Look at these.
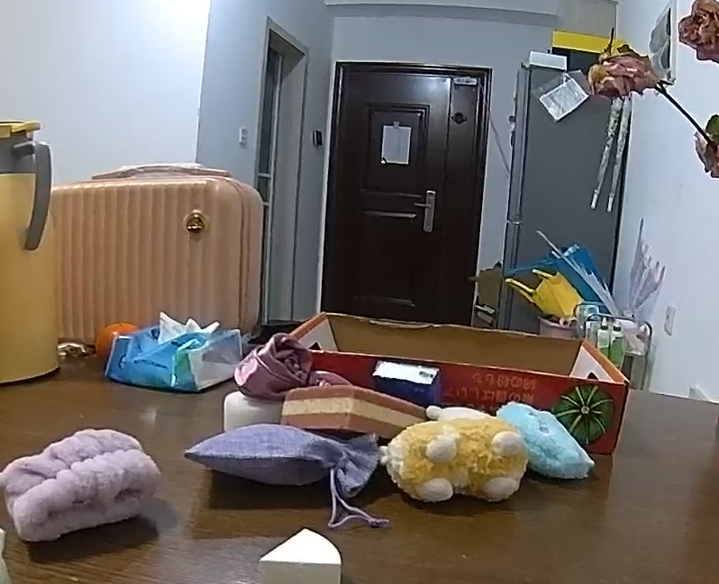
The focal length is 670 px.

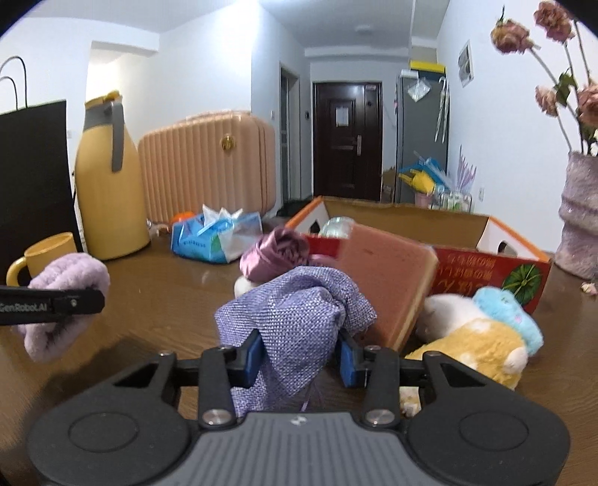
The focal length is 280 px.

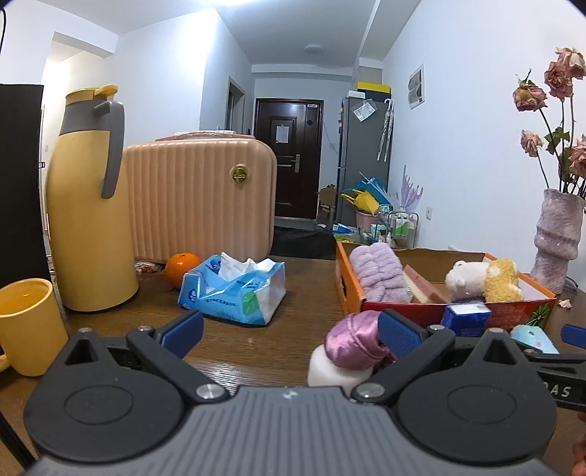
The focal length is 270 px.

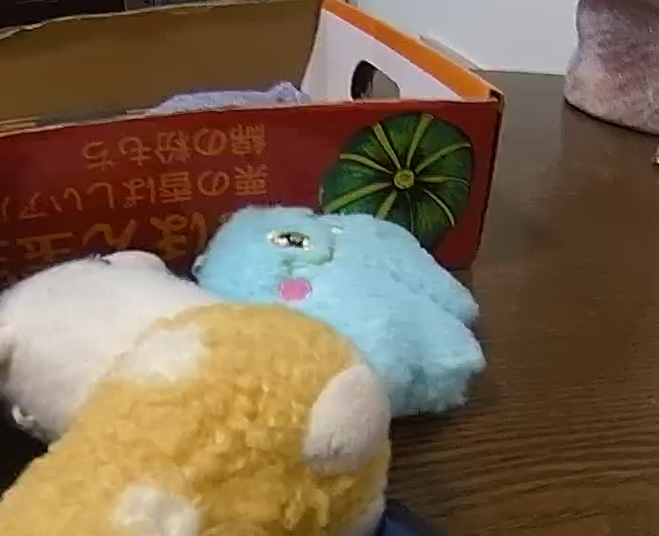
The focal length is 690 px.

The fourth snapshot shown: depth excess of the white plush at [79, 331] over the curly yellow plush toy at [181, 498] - 4 cm
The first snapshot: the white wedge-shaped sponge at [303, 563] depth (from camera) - 33 cm
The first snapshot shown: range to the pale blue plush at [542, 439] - 52 cm
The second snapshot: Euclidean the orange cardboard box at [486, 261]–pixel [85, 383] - 41 cm
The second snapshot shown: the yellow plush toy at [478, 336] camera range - 15 cm
